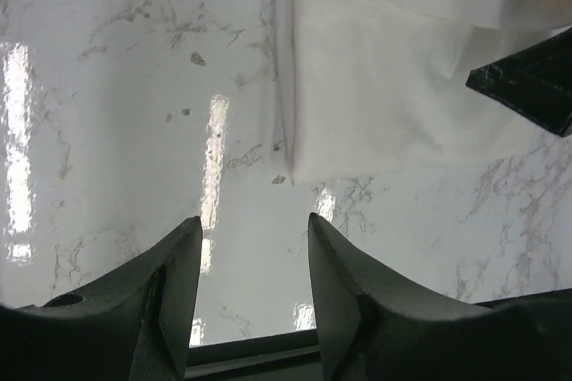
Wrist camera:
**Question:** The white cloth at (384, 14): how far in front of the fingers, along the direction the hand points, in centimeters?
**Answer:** 17.9 cm

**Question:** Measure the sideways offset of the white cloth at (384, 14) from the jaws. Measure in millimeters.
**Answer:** Right: 91 mm

